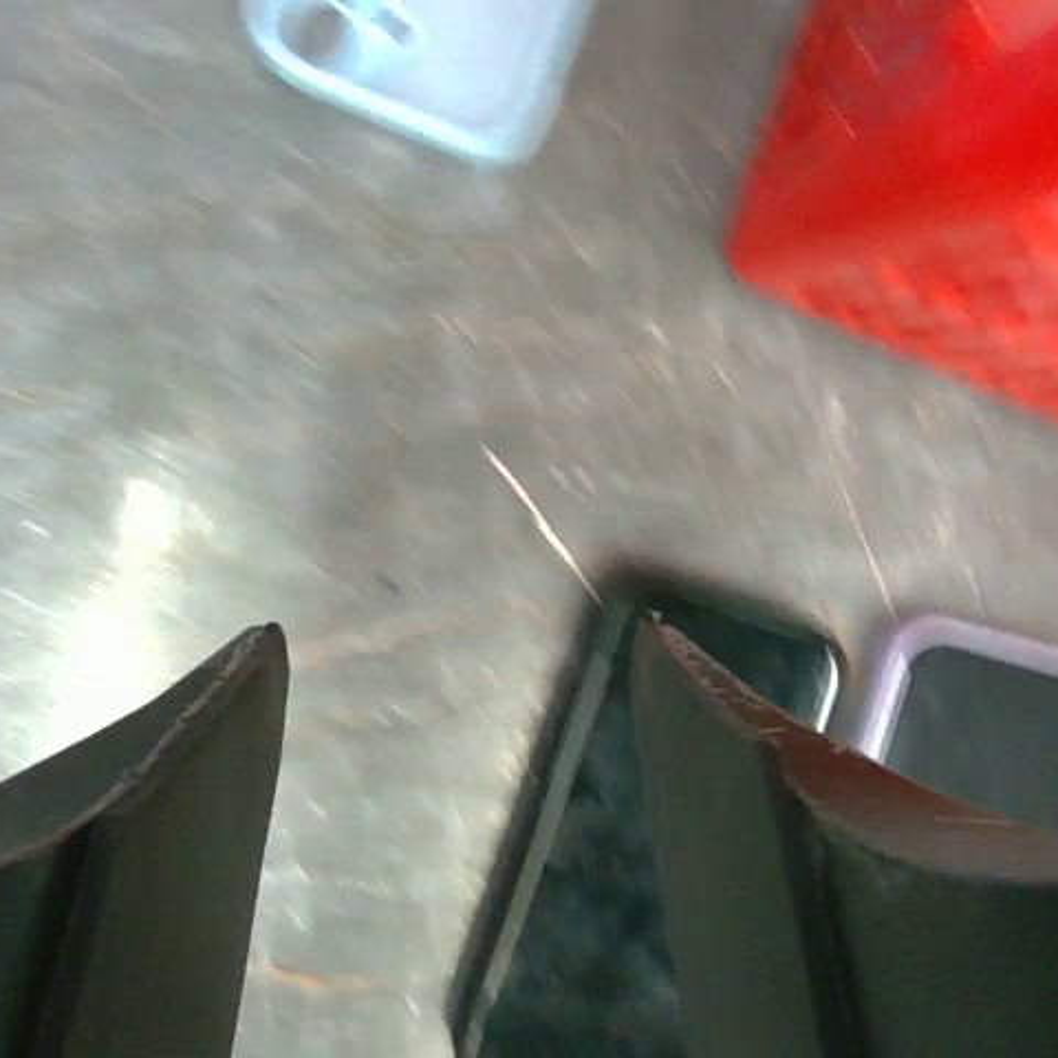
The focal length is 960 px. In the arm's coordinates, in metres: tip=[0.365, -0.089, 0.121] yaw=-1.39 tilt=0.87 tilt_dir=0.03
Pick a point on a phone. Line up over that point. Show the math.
Phone: at (986, 706)
Spot straight below the gripper: (396, 590)
Error right in the image: about 0.171 m
Error up in the image: about -0.036 m
Image right, in the arm's axes = (cos(yaw), sin(yaw)) = (cos(-1.39), sin(-1.39)) = (0.180, -0.984)
Image up, in the arm's axes = (-sin(yaw), cos(yaw)) = (0.984, 0.180)
Move = error right * image right + error up * image up = 0.171 * (0.180, -0.984) + (-0.036) * (0.984, 0.180) = (-0.005, -0.175) m
New position = tip + move = (0.365, -0.089) + (-0.005, -0.175) = (0.360, -0.264) m
Length of the move = sqrt((-0.005)^2 + (-0.175)^2) = 0.175 m
Lined up before moving (within 0.02 m)? 0.175 >= 0.02, so no
